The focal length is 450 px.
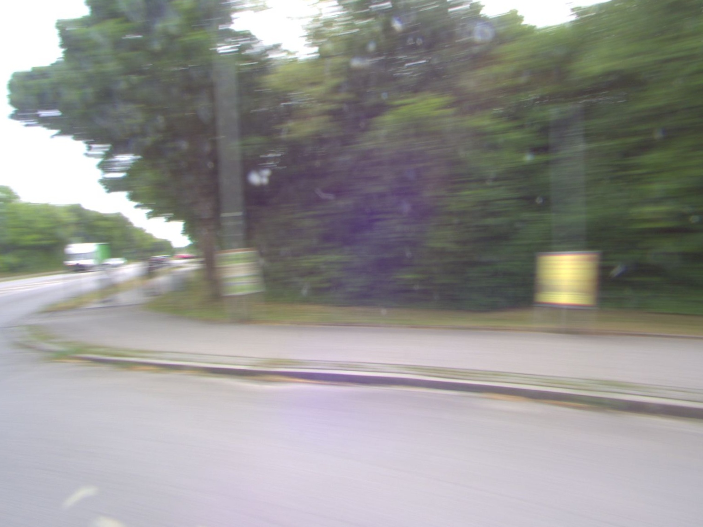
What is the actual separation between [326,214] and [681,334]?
8644mm

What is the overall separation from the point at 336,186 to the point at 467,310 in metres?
5.02

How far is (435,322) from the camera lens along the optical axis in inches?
336

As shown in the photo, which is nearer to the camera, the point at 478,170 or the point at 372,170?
the point at 478,170

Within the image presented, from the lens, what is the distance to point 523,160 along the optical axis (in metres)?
8.65

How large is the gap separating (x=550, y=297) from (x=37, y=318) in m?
14.1

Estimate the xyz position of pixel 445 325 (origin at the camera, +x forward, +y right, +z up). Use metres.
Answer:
(8.03, 1.69, -1.07)

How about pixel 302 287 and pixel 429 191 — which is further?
pixel 302 287

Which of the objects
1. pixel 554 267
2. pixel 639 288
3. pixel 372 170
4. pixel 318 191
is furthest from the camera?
pixel 318 191

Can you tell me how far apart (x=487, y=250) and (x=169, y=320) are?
723 cm

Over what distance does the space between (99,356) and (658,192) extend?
961 cm

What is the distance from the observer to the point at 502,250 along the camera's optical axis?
8.61m

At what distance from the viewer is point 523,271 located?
8582 mm

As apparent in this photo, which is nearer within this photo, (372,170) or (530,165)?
(530,165)

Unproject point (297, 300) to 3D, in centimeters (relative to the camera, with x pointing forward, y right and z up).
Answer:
(1184, -139, -92)

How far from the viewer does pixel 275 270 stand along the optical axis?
13803mm

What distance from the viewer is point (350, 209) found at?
37.5ft

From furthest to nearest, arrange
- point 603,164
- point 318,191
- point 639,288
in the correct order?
point 318,191
point 603,164
point 639,288

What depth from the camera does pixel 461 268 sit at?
8.93 m

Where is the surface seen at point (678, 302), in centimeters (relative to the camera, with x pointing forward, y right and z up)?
(768, 570, -66)

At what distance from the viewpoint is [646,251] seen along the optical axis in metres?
7.70

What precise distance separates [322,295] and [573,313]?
6.16 metres

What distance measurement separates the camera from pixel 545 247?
27.2 feet
